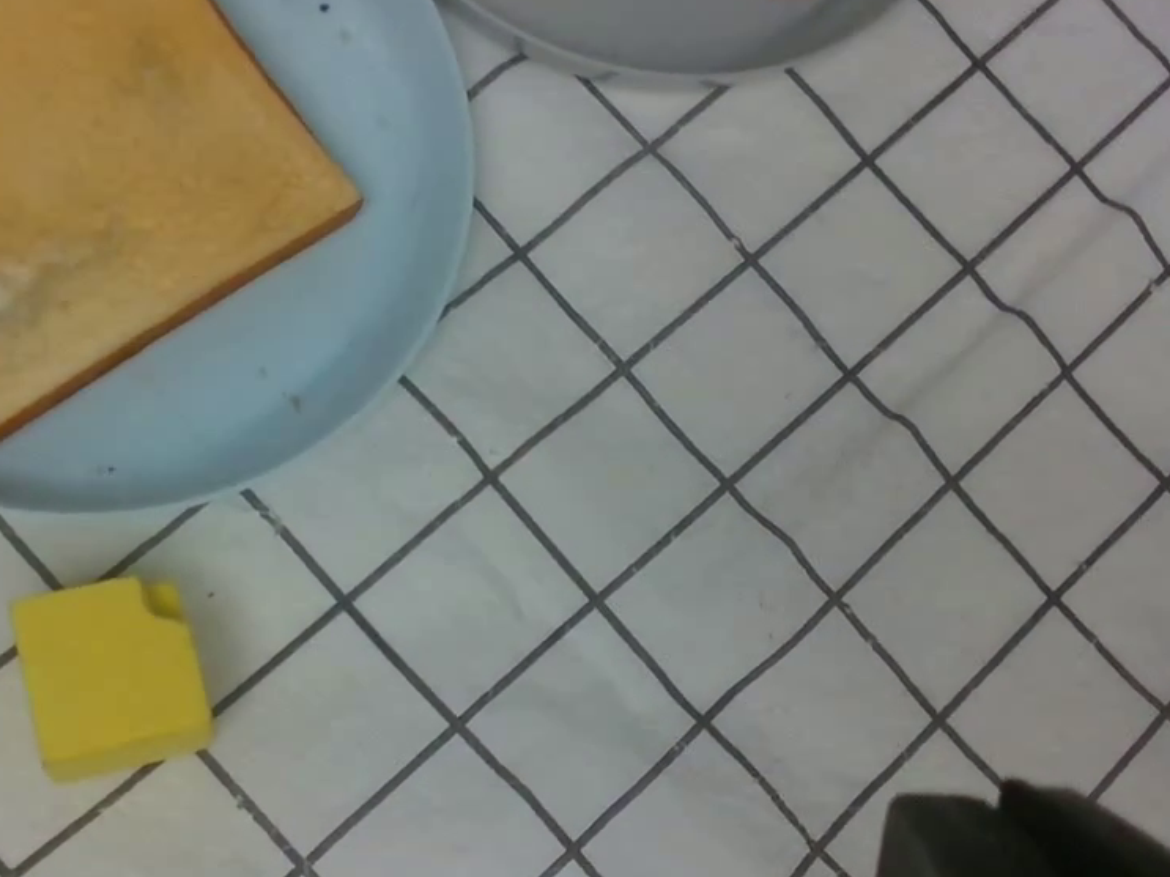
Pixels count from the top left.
Could a parallel gripper set to 54 millimetres close around the yellow cube?
=> yes
